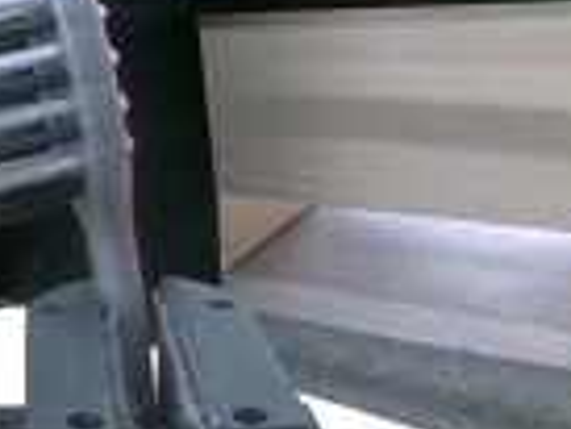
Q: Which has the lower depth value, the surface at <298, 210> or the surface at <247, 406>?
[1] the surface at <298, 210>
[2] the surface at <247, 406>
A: 2
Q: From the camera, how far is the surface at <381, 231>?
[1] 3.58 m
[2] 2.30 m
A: 2
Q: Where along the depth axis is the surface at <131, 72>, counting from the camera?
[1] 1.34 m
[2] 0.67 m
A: 1
